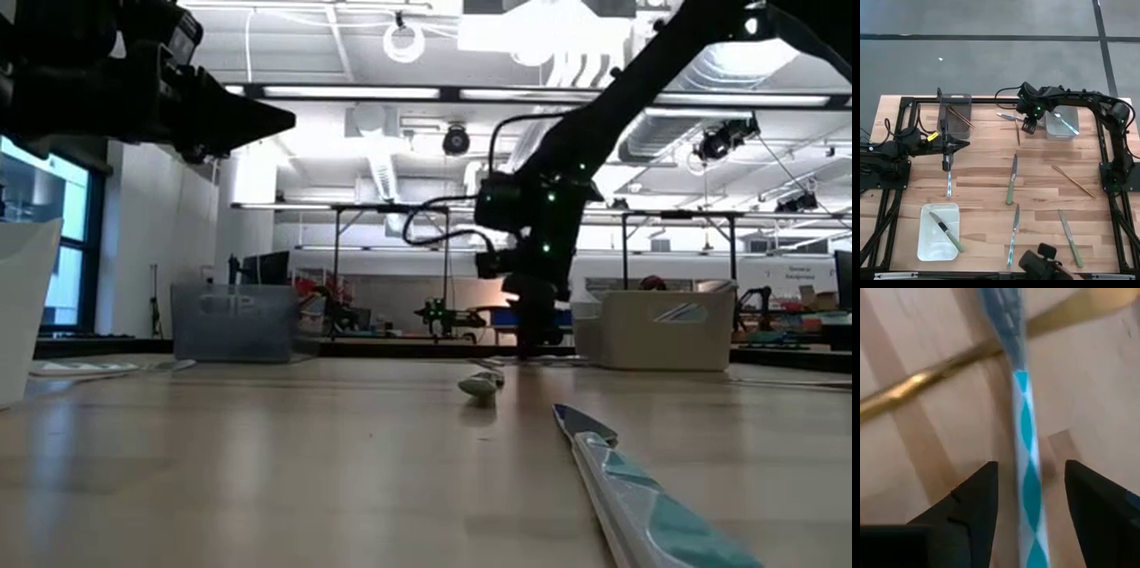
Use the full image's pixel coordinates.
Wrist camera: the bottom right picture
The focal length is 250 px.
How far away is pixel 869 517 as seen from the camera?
0.381 feet

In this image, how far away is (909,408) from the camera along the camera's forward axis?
0.11 metres

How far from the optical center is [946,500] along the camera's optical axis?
70mm

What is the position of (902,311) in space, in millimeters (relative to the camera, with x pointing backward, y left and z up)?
(-107, 41, 49)

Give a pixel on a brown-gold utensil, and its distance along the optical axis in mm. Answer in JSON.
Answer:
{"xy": [896, 397], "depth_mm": 110}

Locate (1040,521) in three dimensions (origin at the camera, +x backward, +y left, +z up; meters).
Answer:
(-0.113, -0.019, -0.042)

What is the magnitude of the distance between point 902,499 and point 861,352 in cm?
6.6

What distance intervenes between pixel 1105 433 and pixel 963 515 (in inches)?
3.16

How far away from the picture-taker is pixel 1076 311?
0.11 metres

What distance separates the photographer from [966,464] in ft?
0.38

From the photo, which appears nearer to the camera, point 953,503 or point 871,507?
point 953,503

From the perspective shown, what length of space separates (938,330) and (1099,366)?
7.2 cm

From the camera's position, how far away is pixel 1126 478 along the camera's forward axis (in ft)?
0.38

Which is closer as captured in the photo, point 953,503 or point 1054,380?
point 953,503

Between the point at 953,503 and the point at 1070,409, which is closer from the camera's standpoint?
the point at 953,503

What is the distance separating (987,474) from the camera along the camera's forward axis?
0.09 metres

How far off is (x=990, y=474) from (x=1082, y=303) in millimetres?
83

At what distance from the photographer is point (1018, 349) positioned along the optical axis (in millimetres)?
108
